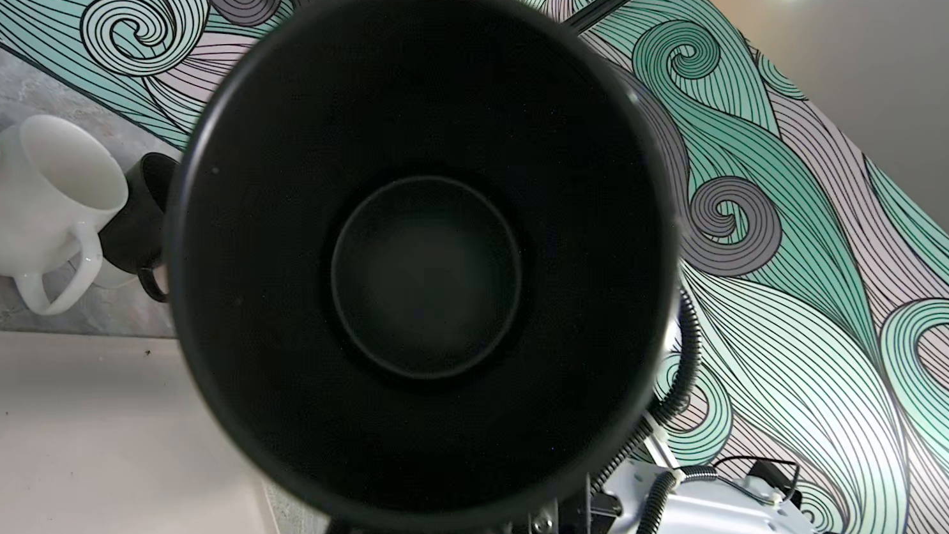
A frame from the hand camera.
If a tool sits on the right side of the white mug at pixel 30,220 in the camera's view and pushes it sideways, will the white mug at pixel 30,220 move away from the gripper? -> Yes.
Swiping the dark mug at pixel 132,236 toward the gripper: right or left, from the camera's view? -> Right.
If the arm reached for the image centre instead of the white mug at pixel 30,220, which way would it be off from the white mug at pixel 30,220, right or left? -> Right.
To centre the dark mug at pixel 132,236 in the photo, should the dark mug at pixel 132,236 be slid left or right, as seen from the camera? -> Right.
